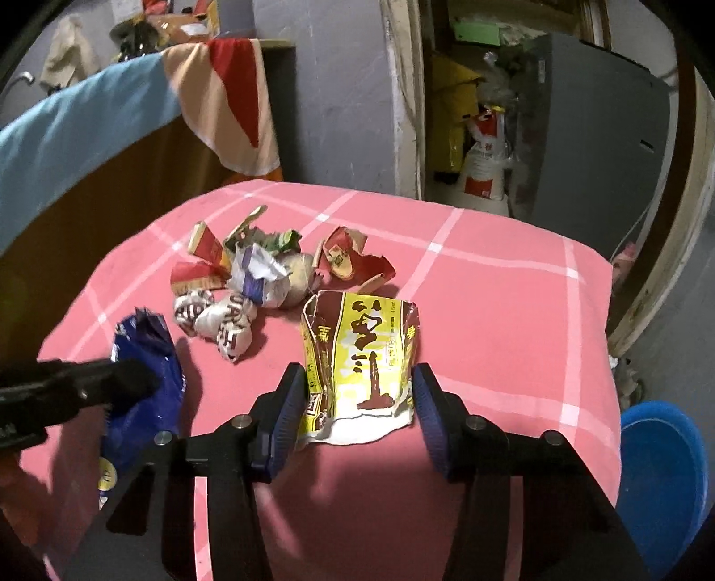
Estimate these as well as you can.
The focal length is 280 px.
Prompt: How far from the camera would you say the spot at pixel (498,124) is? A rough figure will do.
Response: 1.02 m

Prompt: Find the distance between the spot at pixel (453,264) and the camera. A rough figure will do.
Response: 0.18 m

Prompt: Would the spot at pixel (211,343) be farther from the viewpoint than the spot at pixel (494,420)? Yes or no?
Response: yes

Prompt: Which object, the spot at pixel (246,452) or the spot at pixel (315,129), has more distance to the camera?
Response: the spot at pixel (315,129)

